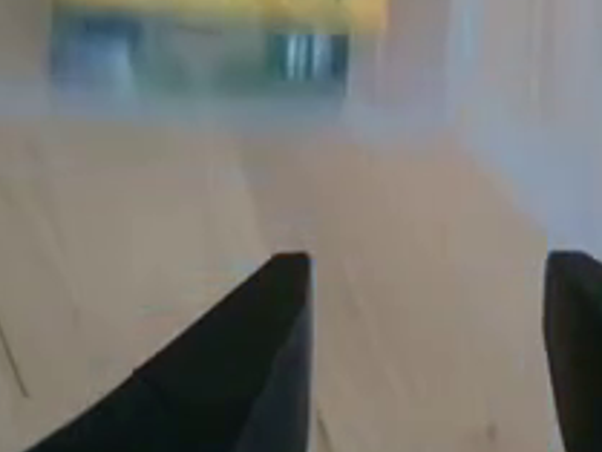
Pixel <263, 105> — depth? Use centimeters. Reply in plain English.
About 23.6 centimetres from the camera.
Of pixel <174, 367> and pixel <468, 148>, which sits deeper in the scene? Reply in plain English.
My answer is pixel <468, 148>.
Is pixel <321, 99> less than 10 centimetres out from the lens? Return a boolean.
false
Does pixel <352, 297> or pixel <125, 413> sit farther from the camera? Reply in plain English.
It would be pixel <352, 297>.
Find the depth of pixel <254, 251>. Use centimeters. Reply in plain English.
It's roughly 24.5 centimetres from the lens.
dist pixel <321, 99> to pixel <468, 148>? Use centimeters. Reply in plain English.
Around 4.4 centimetres.
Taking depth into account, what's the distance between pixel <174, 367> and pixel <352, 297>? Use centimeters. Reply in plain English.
The distance is about 18.2 centimetres.
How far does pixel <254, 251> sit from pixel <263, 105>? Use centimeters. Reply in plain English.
That's roughly 3.8 centimetres.
